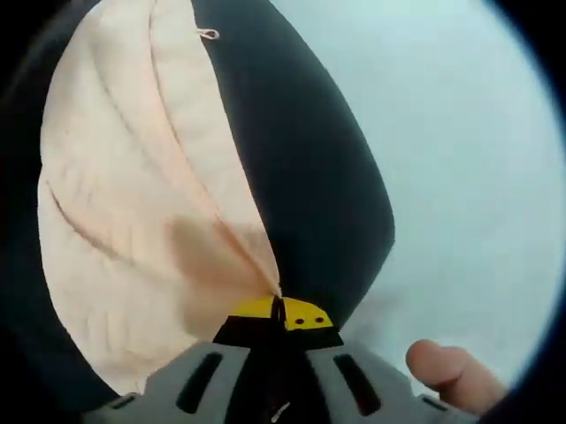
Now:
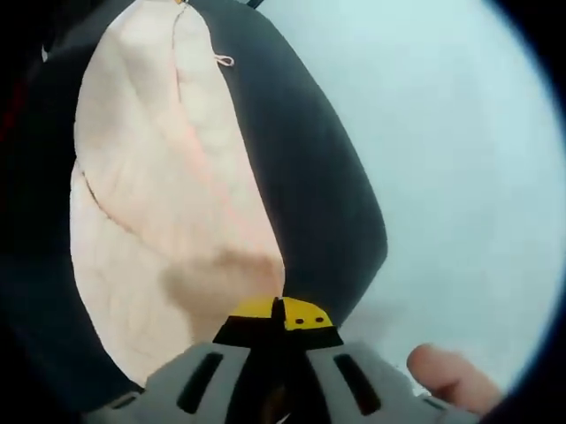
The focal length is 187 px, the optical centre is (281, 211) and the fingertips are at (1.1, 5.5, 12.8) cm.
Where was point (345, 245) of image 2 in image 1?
[348, 238]
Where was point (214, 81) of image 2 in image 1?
[195, 57]
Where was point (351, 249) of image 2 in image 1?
[355, 242]
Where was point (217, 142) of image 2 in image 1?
[197, 125]
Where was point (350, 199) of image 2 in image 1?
[356, 186]
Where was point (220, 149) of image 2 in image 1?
[199, 133]
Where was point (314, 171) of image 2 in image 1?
[315, 156]
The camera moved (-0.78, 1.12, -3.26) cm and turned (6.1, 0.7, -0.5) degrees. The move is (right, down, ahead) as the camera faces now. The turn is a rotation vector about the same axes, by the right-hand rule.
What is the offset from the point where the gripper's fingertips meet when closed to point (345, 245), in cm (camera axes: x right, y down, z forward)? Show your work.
In image 1: (348, 238)
Lens distortion: small
Corrected for the turn = (348, 238) rotated by (-6.1, -0.7, 0.5) degrees = (347, 259)
Shift in y = 259 - 245 = 14 px
Pixels from centre = 259 - 211 = 48 px
Depth = (focal length × move down - pixels from centre × move ahead) / shift = (187 × 1.12 - 48 × (-3.26)) / 14 = (209.44 - (-156.48)) / 14 = 365.92 / 14 = 26.1 cm
Right of the camera ≈ 9.3 cm
Down from the camera ≈ 4.9 cm
Offset = (right, down, depth) - fingertips = (9.3, 4.9, 26.1) - (1.1, 5.5, 12.8) = (8.2, -0.6, 13.3) cm
Between the fingers? no
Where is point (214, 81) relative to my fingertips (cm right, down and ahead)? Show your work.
In image 1: (195, 57)
Lens distortion: too large to triangulate
Depth ≈ 18.5 cm
Right of the camera ≈ -8.7 cm
Down from the camera ≈ -16.8 cm
Offset = (right, down, depth) - fingertips = (-8.7, -16.8, 18.5) - (1.1, 5.5, 12.8) = (-9.8, -22.3, 5.7) cm
Between the fingers? no
